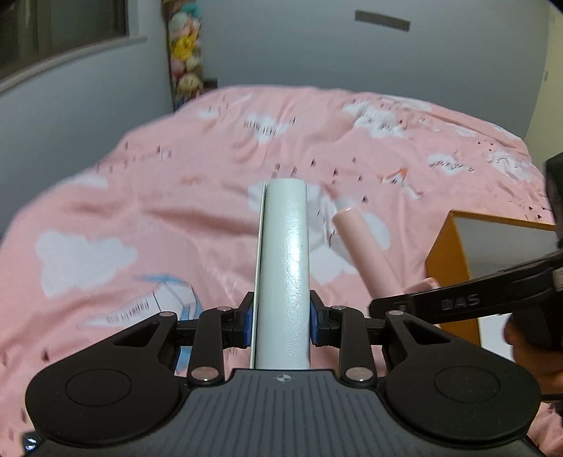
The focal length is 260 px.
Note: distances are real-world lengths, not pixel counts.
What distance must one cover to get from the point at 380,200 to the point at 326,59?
1765 millimetres

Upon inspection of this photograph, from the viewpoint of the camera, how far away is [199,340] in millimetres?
79

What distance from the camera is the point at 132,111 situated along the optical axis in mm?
1422

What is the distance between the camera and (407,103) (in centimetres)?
102.6

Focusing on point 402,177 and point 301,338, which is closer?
point 301,338

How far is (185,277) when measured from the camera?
0.283m

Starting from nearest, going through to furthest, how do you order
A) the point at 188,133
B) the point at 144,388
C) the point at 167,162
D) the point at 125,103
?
the point at 144,388 → the point at 167,162 → the point at 188,133 → the point at 125,103

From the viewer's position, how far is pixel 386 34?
1430 mm

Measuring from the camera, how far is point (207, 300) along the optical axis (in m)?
0.288

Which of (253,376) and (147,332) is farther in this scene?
(147,332)

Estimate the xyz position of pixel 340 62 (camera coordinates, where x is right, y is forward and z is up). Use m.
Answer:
(0.437, 1.651, 1.319)

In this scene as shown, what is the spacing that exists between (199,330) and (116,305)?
0.184 m

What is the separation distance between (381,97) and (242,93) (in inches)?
27.36

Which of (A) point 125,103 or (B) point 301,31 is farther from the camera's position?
(B) point 301,31

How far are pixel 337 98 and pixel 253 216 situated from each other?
1.878 feet

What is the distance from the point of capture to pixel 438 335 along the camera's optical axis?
73 mm

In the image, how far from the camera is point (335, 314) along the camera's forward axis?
0.357 feet

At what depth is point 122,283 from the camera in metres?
0.230

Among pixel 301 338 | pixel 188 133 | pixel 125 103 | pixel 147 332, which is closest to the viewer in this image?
pixel 147 332

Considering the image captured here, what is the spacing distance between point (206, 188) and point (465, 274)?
15.56 inches

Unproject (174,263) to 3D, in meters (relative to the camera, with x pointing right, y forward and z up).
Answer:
(-0.128, 0.290, -0.033)

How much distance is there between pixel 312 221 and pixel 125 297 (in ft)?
0.992

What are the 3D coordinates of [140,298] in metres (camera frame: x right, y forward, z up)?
(-0.140, 0.226, -0.062)
